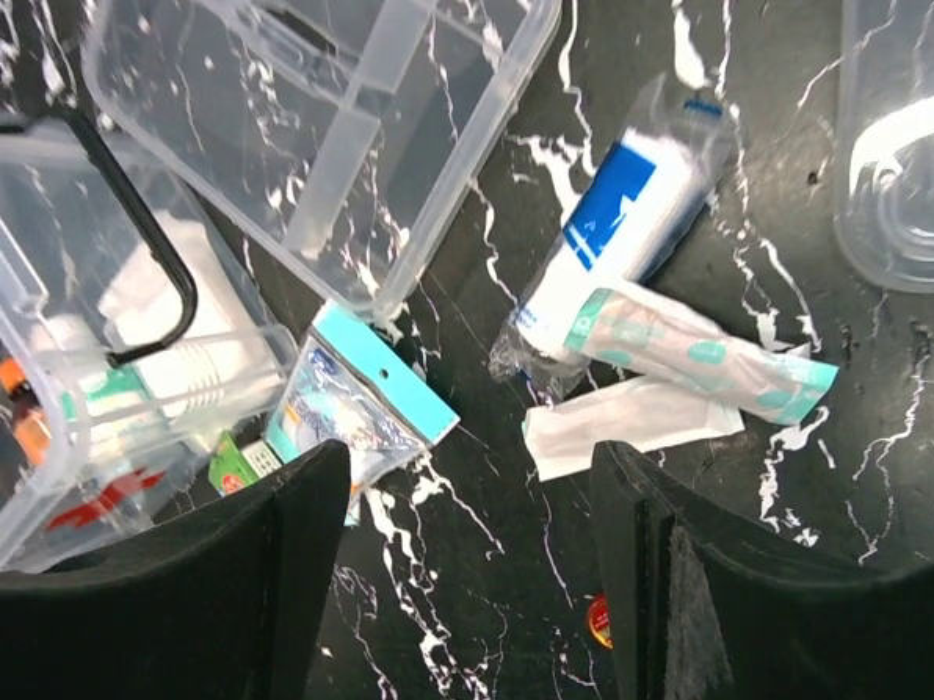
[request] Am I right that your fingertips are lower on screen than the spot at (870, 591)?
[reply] No.
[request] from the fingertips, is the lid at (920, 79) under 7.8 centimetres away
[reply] no
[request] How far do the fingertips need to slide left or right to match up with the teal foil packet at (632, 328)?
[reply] 5.2 centimetres to the right to line up with the teal foil packet at (632, 328).
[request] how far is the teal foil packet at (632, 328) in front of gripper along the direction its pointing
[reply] Looks like 6.1 centimetres.
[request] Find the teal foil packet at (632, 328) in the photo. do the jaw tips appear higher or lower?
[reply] The jaw tips are lower in the photo.
